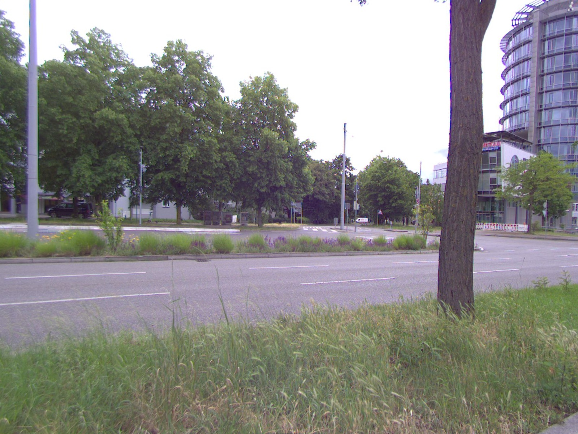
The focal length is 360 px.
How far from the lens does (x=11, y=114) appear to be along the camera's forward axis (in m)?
25.7

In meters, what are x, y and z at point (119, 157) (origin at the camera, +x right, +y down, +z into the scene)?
(-12.85, -4.31, 27.13)

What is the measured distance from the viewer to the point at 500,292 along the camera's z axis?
6.59 m

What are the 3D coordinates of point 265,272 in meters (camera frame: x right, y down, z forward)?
(-0.63, 1.46, 9.72)

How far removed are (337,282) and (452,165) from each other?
183 inches

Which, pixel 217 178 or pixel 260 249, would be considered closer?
pixel 260 249

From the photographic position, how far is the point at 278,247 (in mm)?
15615

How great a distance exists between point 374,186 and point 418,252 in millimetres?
43834

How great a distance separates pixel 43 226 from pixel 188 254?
14469 millimetres

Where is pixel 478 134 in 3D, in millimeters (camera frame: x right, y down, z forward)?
(2286, -960, 4287)

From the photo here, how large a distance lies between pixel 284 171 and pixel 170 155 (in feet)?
32.5

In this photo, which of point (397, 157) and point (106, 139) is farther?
point (397, 157)

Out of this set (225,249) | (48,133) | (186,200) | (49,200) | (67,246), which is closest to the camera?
(67,246)

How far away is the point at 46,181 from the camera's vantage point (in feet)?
98.4

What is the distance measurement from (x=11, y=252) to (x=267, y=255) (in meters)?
8.56

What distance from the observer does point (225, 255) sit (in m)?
13.9

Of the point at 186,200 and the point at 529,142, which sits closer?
the point at 186,200

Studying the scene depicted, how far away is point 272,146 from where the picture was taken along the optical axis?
1186 inches

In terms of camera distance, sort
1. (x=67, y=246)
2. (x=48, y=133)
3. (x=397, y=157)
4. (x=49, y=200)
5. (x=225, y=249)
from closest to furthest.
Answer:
1. (x=67, y=246)
2. (x=225, y=249)
3. (x=48, y=133)
4. (x=49, y=200)
5. (x=397, y=157)

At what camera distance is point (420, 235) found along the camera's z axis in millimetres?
20370

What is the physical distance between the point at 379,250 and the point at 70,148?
24.8 meters

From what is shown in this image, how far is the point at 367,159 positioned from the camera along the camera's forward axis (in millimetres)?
76916

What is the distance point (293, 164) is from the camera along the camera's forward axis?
117 feet
